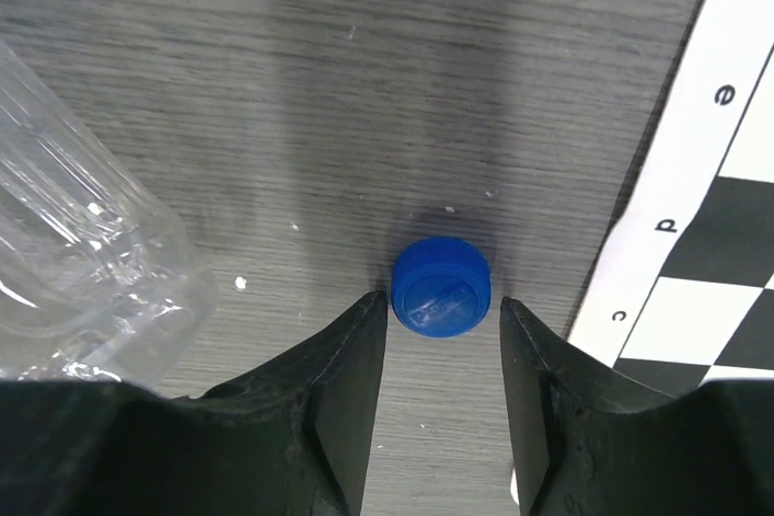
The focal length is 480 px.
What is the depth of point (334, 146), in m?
0.12
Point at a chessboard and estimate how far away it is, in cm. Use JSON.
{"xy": [752, 279], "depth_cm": 15.0}
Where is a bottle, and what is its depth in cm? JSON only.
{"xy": [101, 290], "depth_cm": 14.9}
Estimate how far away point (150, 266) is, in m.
0.14
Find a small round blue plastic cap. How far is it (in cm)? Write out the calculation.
Position in the image: (439, 291)
Endpoints: (440, 237), (440, 336)
Span in pixels = 336 - 237 = 99 px
Actual span ≈ 3.0 cm
Depth = focal length · actual span / span in pixels = 480 · 3.0 / 99 = 14.5 cm
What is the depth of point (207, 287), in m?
0.15
